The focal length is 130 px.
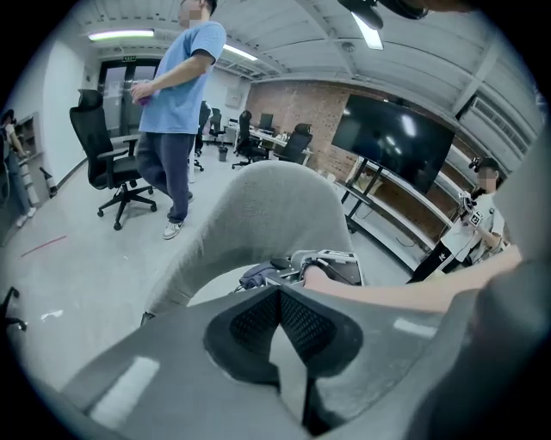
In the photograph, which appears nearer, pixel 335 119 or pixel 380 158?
pixel 380 158

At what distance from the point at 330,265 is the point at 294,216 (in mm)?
143

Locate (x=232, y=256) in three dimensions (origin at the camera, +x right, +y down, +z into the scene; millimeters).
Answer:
(-99, 80, 280)

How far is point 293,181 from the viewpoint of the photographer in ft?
0.855

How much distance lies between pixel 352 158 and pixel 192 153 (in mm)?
2598

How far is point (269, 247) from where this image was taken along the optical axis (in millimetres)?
323

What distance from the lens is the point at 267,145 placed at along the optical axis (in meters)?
3.008

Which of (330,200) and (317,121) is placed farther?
(317,121)

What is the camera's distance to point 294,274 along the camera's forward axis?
0.180 m

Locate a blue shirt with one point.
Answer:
(176, 104)

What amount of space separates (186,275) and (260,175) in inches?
8.62

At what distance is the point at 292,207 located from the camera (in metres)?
0.284

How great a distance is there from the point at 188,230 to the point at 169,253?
25.1 cm

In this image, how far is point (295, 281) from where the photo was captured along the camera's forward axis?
0.566ft

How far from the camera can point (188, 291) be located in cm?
19.4

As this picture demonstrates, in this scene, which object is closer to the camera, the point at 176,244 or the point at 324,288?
the point at 324,288

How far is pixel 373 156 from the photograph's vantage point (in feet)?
3.564

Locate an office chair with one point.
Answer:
(108, 164)

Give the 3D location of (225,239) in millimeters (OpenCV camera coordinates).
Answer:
(-102, 36, 244)
